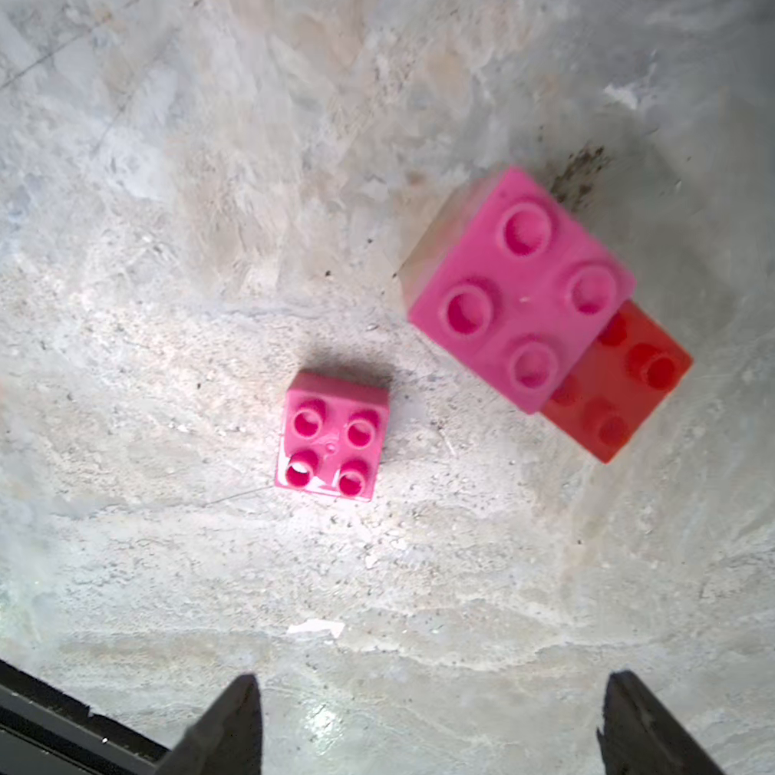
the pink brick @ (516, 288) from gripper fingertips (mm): 72
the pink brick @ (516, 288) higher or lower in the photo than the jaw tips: higher
